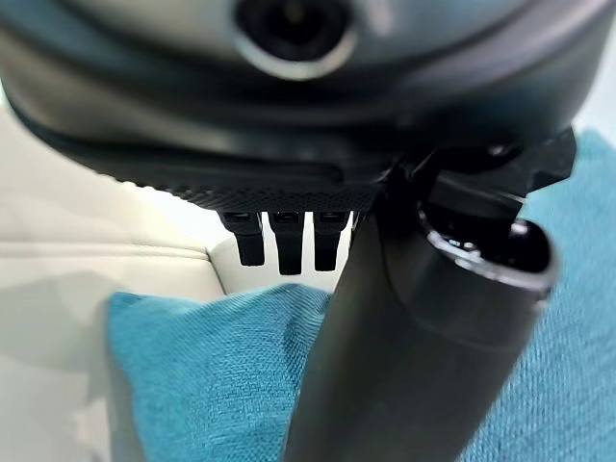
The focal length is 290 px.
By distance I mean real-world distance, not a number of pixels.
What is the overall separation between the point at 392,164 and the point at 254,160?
28mm

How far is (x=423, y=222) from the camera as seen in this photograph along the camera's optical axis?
0.198 feet

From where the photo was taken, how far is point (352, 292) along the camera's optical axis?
7.6 cm

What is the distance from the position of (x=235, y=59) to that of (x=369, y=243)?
4.6 centimetres

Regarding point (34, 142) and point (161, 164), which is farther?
point (34, 142)

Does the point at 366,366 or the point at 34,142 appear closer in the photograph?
the point at 366,366

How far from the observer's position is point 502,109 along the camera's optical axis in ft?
0.16

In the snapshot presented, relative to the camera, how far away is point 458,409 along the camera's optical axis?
0.07 m

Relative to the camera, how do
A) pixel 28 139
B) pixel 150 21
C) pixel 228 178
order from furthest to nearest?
pixel 28 139 > pixel 228 178 > pixel 150 21

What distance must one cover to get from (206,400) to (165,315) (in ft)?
0.20

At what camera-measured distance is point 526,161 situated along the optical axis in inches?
2.44

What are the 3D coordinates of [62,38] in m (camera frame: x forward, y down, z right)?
(0.039, -0.028, -0.036)

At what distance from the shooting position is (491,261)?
0.06 m

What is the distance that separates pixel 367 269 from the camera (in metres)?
0.07

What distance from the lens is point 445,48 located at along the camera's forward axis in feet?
0.14

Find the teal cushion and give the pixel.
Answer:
(201, 375)

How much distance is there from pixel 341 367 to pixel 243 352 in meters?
0.07

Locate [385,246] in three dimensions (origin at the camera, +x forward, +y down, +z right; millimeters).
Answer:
(66, 1, 14)
